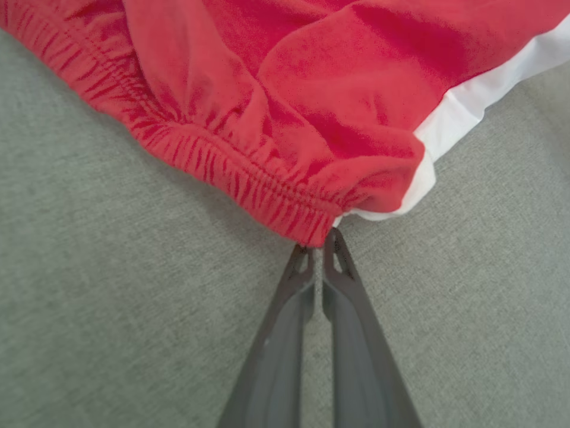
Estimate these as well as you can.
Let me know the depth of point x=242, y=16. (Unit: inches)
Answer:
5.0
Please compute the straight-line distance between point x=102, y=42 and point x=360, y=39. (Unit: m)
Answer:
0.112
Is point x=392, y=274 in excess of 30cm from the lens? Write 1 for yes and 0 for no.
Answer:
0
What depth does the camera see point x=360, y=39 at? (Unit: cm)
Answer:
13.9
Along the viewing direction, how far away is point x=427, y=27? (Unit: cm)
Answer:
13.7
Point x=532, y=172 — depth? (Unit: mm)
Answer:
162
